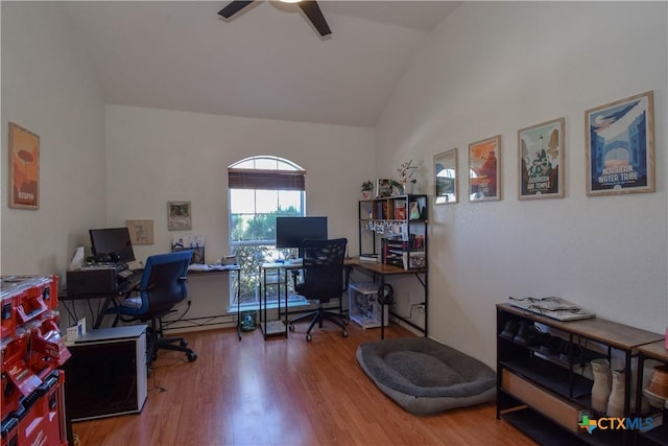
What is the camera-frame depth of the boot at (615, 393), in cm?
157.2
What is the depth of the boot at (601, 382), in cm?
165.1
